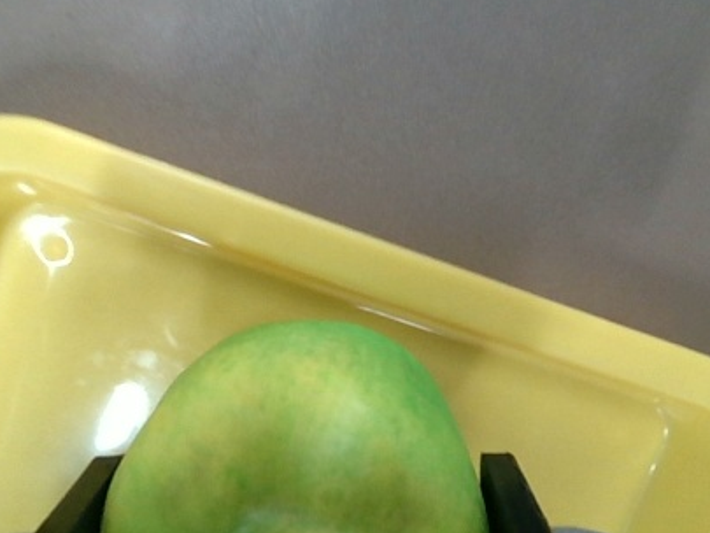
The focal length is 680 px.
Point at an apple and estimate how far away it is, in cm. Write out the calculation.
Pixel: (302, 477)
Edges: (111, 483), (479, 483)
Size in the image = 479 - 111 = 368 px
Physical size: about 7.3 cm
Depth = focal length * physical size / size in the image = 680 * 7.3 / 368 = 13.5 cm
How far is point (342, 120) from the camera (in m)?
0.197
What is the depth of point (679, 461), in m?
0.211
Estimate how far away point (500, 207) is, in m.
0.205
